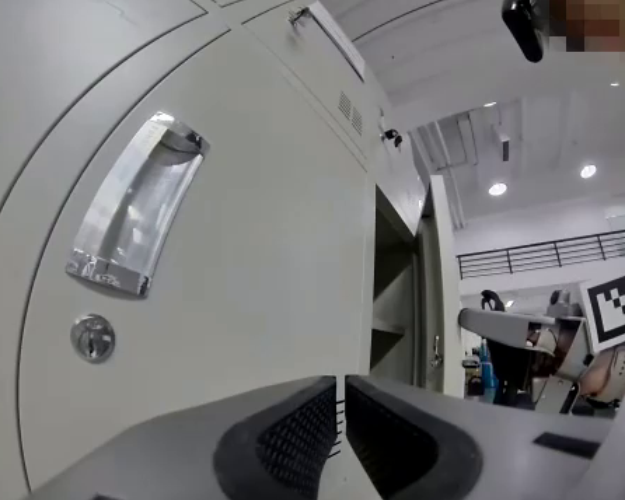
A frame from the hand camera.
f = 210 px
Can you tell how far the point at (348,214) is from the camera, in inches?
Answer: 10.2 inches
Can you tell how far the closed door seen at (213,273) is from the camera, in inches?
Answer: 5.0 inches
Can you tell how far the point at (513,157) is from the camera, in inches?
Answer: 138.1 inches
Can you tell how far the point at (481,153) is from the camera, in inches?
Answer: 149.2 inches
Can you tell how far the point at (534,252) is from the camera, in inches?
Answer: 159.5 inches
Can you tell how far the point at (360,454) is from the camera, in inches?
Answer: 3.1 inches
